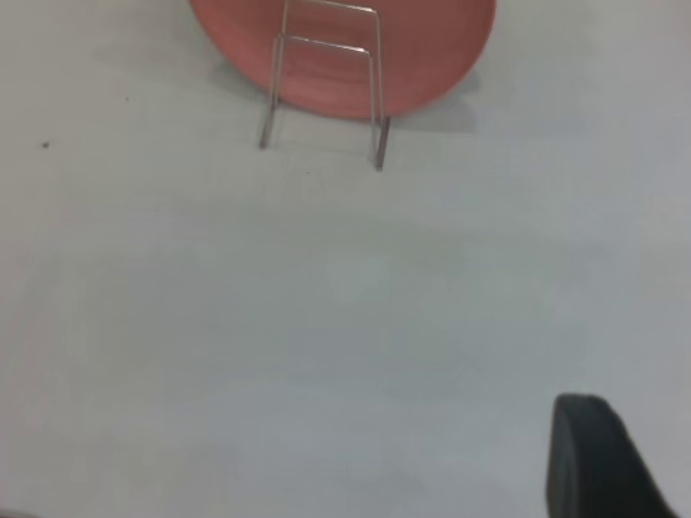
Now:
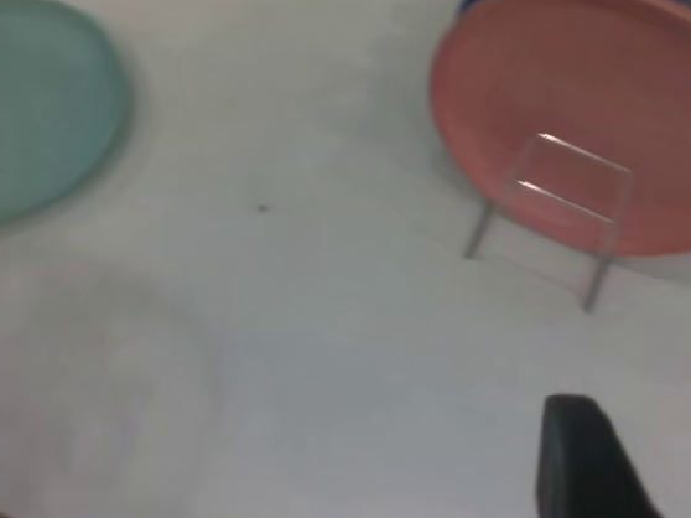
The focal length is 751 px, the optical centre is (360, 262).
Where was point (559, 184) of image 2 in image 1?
[325, 61]
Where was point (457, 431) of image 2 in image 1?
[285, 293]
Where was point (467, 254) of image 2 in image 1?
[260, 146]
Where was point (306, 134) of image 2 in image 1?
[77, 73]
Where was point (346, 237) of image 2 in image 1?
[139, 154]
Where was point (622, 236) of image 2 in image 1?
[390, 94]
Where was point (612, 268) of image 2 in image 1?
[392, 131]
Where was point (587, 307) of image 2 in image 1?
[379, 165]
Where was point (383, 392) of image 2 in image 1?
[207, 277]
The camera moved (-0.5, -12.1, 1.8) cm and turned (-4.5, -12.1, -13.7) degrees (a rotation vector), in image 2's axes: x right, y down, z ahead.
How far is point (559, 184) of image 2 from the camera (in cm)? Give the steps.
Same point in image 1: (325, 61)
Lens distortion: small
Without the rotation = (325, 61) rotated by (4.5, 12.1, 13.7) degrees = (543, 9)
Disparity in y = 9 - 184 = -175 px
Pixels from centre = 9 - 262 = -253 px
Depth = (focal length * move down - pixels from centre * move ahead) / disparity = (751 * (-12.1) - (-253) * 1.8) / (-175) = (-9087.1 - (-455.4)) / (-175) = -8631.7 / (-175) = 49.3 cm
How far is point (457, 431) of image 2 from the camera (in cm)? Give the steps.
Same point in image 1: (285, 293)
Lens distortion: small
Without the rotation = (285, 293) rotated by (4.5, 12.1, 13.7) degrees = (445, 235)
Disparity in y = 235 - 431 = -196 px
Pixels from centre = 235 - 262 = -27 px
Depth = (focal length * move down - pixels from centre * move ahead) / disparity = (751 * (-12.1) - (-27) * 1.8) / (-196) = (-9087.1 - (-48.6)) / (-196) = -9038.5 / (-196) = 46.1 cm
